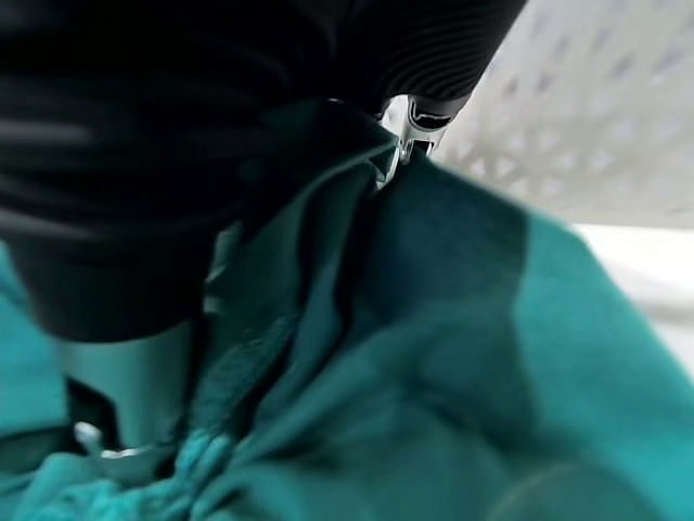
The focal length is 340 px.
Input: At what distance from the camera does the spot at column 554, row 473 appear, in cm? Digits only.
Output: 11.1
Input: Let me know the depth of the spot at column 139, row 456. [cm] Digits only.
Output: 6.9
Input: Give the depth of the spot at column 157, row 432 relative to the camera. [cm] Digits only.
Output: 6.8
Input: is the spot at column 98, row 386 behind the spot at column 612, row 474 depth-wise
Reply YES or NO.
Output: NO
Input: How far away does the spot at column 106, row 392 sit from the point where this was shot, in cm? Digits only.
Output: 6.1
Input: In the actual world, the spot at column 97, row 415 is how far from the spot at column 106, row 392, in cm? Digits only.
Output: 0.6
